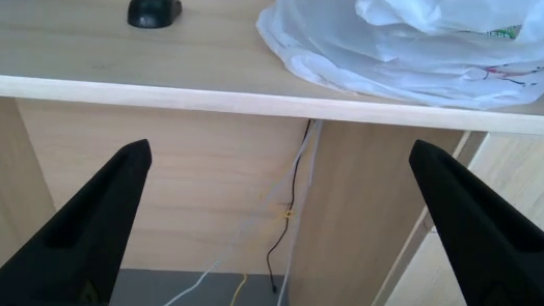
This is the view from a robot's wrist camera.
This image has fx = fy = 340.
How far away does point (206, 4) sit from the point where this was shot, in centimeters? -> Point (206, 4) sits about 46.9 centimeters away.
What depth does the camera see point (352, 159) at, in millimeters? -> Depth: 595 millimeters.
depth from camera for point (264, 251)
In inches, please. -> Its depth is about 43.0 inches.
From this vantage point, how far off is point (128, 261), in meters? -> About 1.138 meters.
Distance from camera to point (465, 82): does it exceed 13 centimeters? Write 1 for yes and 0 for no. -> 1
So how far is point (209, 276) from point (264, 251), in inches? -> roughly 8.3 inches
